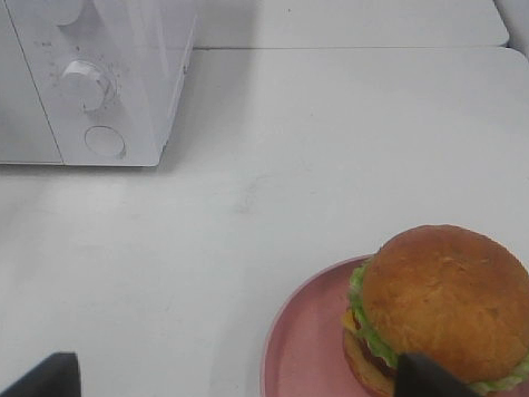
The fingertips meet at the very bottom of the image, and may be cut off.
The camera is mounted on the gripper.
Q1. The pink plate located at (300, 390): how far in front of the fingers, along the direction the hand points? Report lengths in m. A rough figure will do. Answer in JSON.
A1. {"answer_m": 0.22}

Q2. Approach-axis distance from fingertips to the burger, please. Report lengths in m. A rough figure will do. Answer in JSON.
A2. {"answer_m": 0.17}

